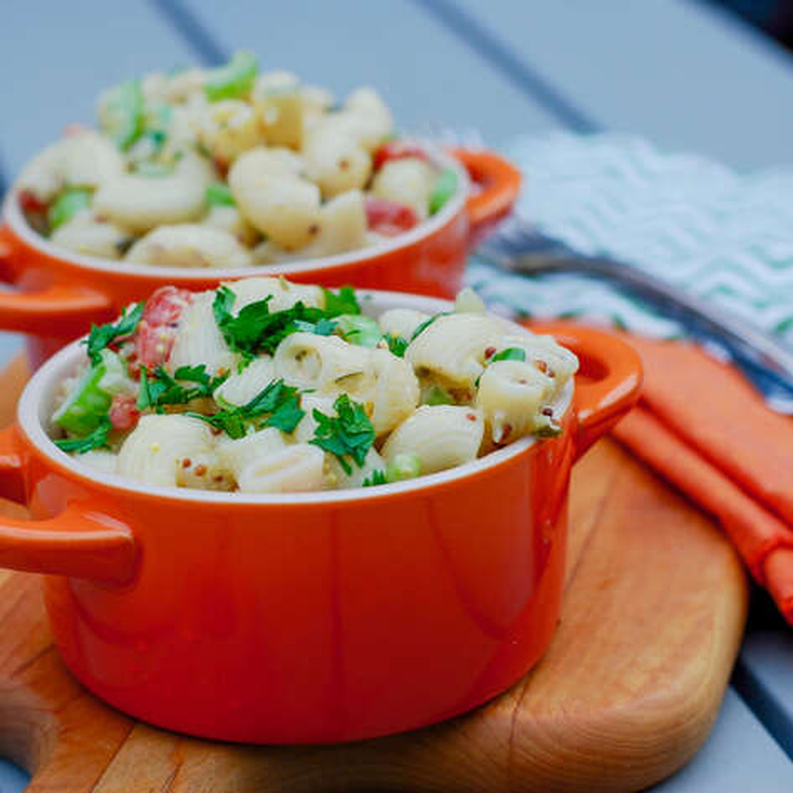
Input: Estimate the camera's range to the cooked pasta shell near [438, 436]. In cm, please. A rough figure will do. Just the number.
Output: 36
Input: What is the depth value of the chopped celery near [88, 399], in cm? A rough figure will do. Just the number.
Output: 39
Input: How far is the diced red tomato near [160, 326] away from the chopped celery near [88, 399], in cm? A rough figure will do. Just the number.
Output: 2
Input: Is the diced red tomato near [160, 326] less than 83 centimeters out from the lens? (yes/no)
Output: Yes
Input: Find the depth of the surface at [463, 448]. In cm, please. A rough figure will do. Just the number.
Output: 36
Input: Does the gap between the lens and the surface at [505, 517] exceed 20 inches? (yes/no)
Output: No
